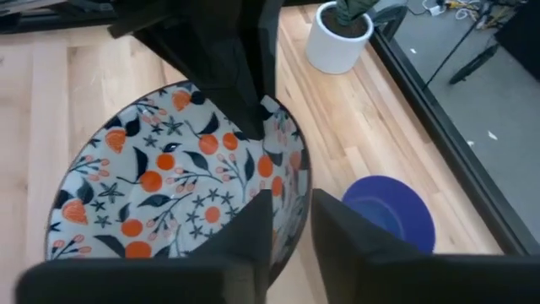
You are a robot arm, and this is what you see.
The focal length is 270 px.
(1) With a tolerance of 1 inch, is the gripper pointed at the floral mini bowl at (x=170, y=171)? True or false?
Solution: false
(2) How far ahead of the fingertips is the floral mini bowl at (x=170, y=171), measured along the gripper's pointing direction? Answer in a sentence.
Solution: In the gripper's forward direction, the gap from the tips to the floral mini bowl at (x=170, y=171) measures 58 millimeters.
